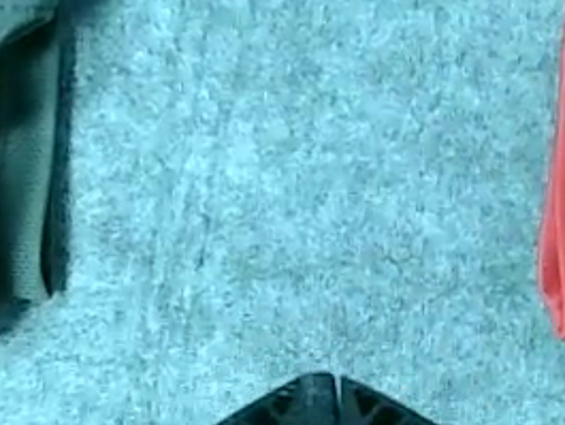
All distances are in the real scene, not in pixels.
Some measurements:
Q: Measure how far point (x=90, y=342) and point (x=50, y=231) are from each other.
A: 2.8 cm
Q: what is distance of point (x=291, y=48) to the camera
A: 21.8 cm
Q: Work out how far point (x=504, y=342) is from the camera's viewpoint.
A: 21.6 cm
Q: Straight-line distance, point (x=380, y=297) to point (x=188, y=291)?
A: 4.5 cm
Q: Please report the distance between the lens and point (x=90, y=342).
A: 23.3 cm
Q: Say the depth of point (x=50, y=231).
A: 23.1 cm
